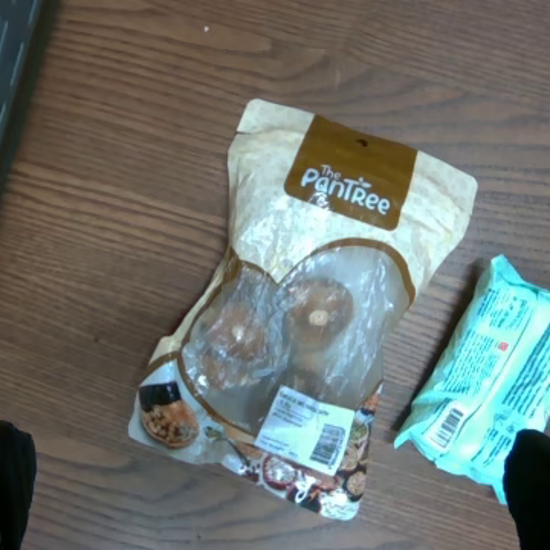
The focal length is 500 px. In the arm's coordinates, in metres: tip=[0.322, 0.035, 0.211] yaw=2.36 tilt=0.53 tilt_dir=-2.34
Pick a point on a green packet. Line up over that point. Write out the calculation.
Green packet: at (529, 333)
Where the gripper would land: (263, 360)
Gap right in the picture ≈ 0.152 m
Gap up in the picture ≈ 0.017 m
Picture right, in the arm's axes = (cos(yaw), sin(yaw)) = (cos(2.36), sin(2.36)) = (-0.710, 0.704)
Picture up, in the arm's axes = (-sin(yaw), cos(yaw)) = (-0.704, -0.710)
Move = gap right × picture right + gap up × picture up = 0.152 × (-0.710, 0.704) + 0.017 × (-0.704, -0.710) = (-0.120, 0.095) m
Target = tip + move = (0.322, 0.035) + (-0.120, 0.095) = (0.202, 0.130) m
Length of the move = √((-0.120)² + 0.095²) = 0.153 m
Lined up to begin with (within 0.02 m)? 0.153 ≥ 0.02, so no
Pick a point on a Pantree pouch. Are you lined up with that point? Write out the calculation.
Pantree pouch: at (257, 399)
Where the gripper would land: (263, 360)
Gap right in the picture ≈ -0.004 m
Gap up in the picture ≈ -0.022 m
Picture right, in the arm's axes = (cos(yaw), sin(yaw)) = (cos(2.36), sin(2.36)) = (-0.710, 0.704)
Picture up, in the arm's axes = (-sin(yaw), cos(yaw)) = (-0.704, -0.710)
Move = gap right × picture right + gap up × picture up = -0.004 × (-0.710, 0.704) + (-0.022) × (-0.704, -0.710) = (0.018, 0.013) m
Target = tip + move = (0.322, 0.035) + (0.018, 0.013) = (0.340, 0.048) m
Length of the move = √(0.018² + 0.013²) = 0.022 m
Lined up (within 0.02 m)? 0.022 ≥ 0.02, so no
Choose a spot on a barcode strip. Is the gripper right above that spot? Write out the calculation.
Barcode strip: at (326, 452)
Where the gripper would land: (263, 360)
Gap right in the picture ≈ 0.035 m
Gap up in the picture ≈ -0.051 m
Picture right, in the arm's axes = (cos(yaw), sin(yaw)) = (cos(2.36), sin(2.36)) = (-0.710, 0.704)
Picture up, in the arm's axes = (-sin(yaw), cos(yaw)) = (-0.704, -0.710)
Move = gap right × picture right + gap up × picture up = 0.035 × (-0.710, 0.704) + (-0.051) × (-0.704, -0.710) = (0.011, 0.061) m
Target = tip + move = (0.322, 0.035) + (0.011, 0.061) = (0.333, 0.096) m
Length of the move = √(0.011² + 0.061²) = 0.062 m
Lined up (within 0.02 m)? 0.062 ≥ 0.02, so no
